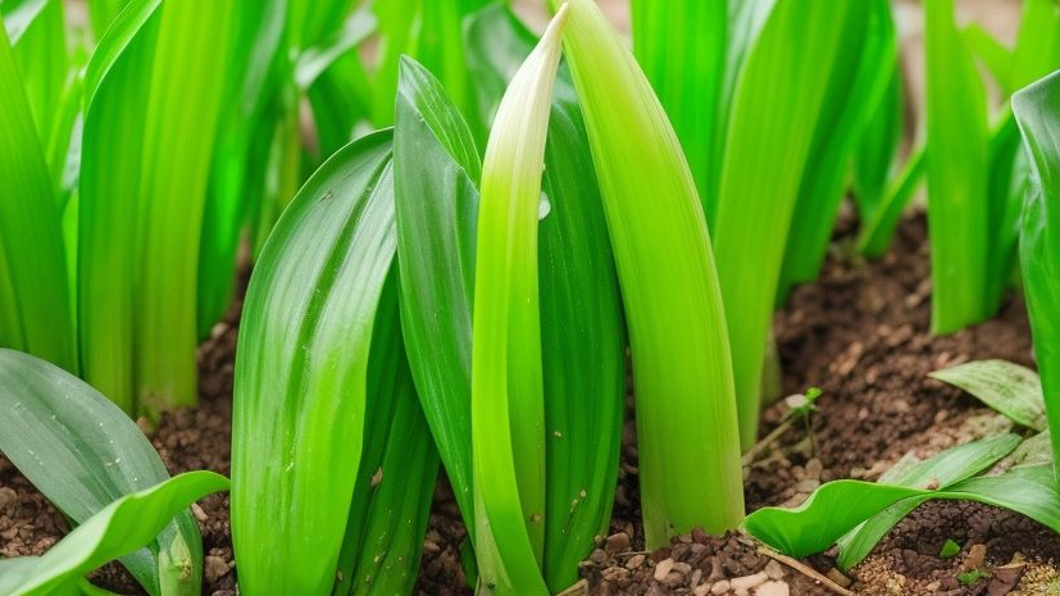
- How far back is the dark green leaf at (1001, 389) relative to pixel (494, 464), as seen by the camera? Tell me briefly.
- About 4.7 inches.
- How far back from the lens is pixel (658, 371)? Tell me briefly.
- Somewhere near 22.8 inches.
- how far between the dark green leaf at (1001, 389) and pixel (572, 150)
Tell me briefly.
- Best guess: 7.3 inches.
- Distance of the broad green leaf at (659, 283) from the lens? Tell me briefly.
- About 22.3 inches from the camera.
